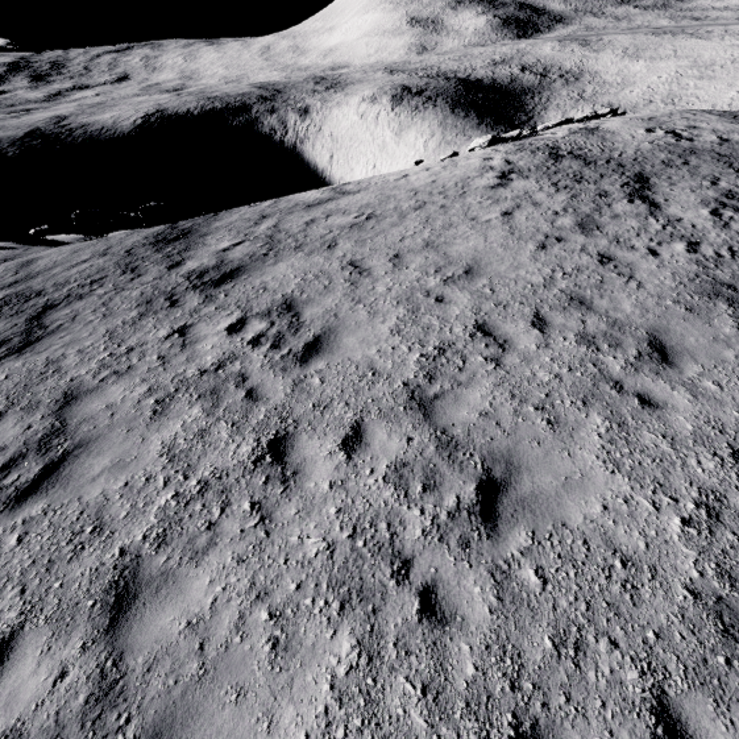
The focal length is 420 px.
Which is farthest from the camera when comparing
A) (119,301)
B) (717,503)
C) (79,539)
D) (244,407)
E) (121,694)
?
(119,301)

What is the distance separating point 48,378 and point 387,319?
6126mm

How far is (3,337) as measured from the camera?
358 inches

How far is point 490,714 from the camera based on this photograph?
332 centimetres

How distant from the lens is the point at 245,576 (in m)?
4.47

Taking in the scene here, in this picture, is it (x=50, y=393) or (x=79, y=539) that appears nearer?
(x=79, y=539)

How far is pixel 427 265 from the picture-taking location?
32.1ft

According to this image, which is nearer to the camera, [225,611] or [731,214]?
[225,611]

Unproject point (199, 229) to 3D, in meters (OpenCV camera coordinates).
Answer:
(-5.37, -4.46, 13.63)

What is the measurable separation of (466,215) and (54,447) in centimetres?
1097

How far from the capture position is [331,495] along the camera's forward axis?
511cm

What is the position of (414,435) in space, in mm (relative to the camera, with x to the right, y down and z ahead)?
(622, 887, 5712)

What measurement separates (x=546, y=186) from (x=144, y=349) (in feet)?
41.9

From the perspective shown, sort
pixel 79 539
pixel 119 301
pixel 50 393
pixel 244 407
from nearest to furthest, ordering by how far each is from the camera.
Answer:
pixel 79 539 < pixel 244 407 < pixel 50 393 < pixel 119 301

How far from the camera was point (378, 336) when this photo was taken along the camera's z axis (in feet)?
25.2

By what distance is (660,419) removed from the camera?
5424 mm

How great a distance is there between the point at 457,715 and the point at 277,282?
854 cm

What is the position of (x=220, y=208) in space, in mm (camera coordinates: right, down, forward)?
(-27535, -30070, 79597)

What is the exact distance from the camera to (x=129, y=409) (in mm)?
6817

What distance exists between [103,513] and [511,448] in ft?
16.7

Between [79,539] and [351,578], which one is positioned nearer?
[351,578]

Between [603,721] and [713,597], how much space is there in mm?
1580

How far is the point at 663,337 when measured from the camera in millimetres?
6747
